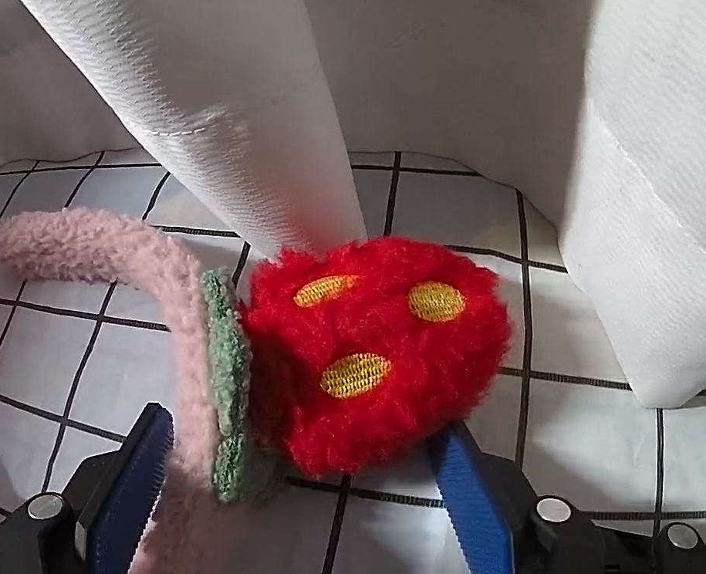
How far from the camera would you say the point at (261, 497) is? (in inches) 4.6
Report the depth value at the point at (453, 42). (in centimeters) 12.9
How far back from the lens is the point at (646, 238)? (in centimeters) 9.9
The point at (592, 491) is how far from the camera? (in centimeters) 11.6
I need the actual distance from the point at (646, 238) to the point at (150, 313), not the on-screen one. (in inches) 6.1
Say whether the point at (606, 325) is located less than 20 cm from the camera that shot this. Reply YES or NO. YES
